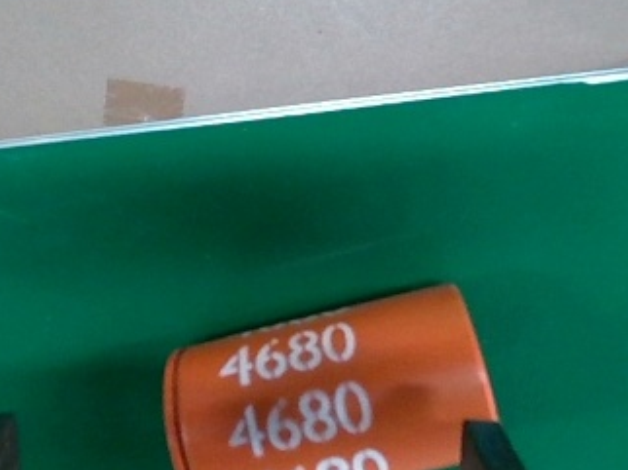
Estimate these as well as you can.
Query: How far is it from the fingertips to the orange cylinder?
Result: 3.4 cm
